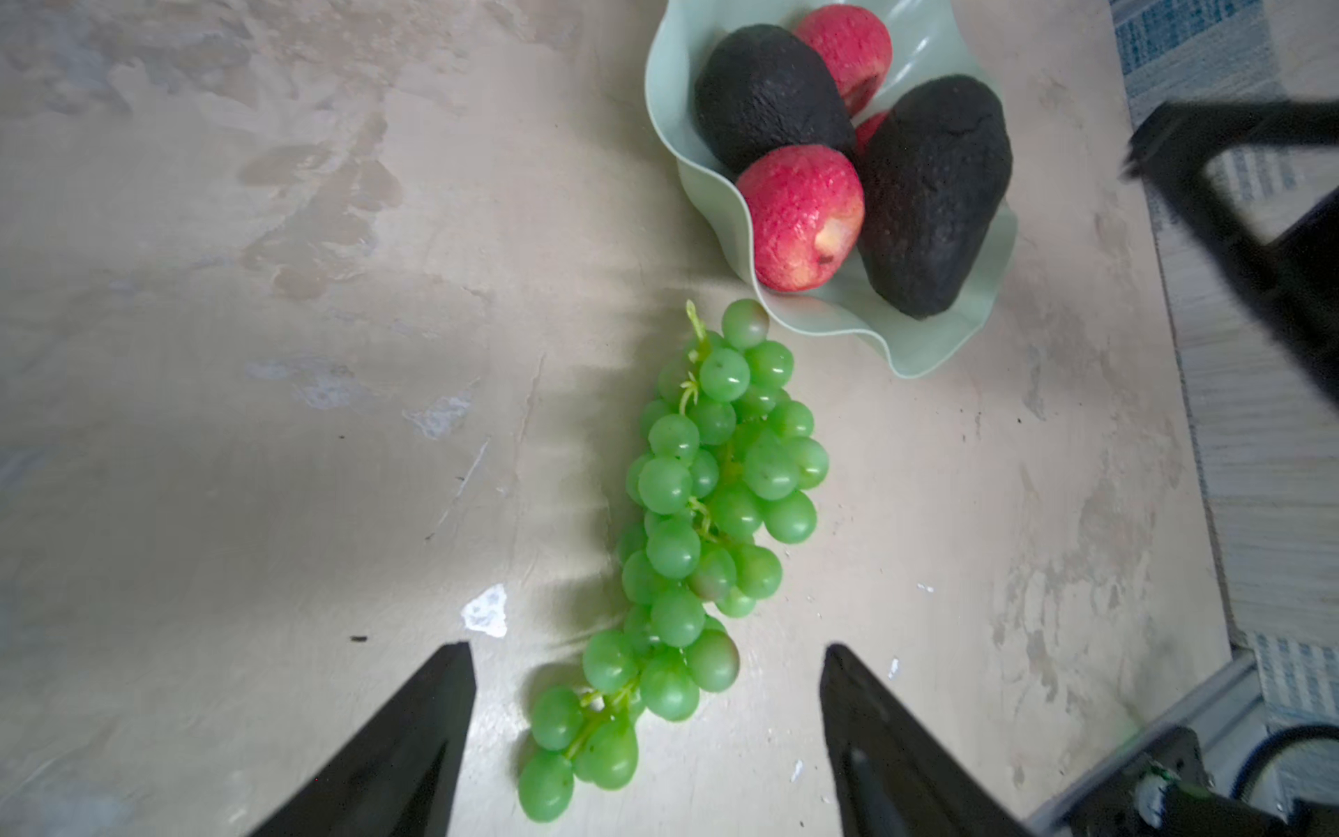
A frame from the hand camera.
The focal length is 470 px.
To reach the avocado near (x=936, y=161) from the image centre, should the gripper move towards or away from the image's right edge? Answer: Towards
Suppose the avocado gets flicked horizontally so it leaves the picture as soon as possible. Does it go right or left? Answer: Right
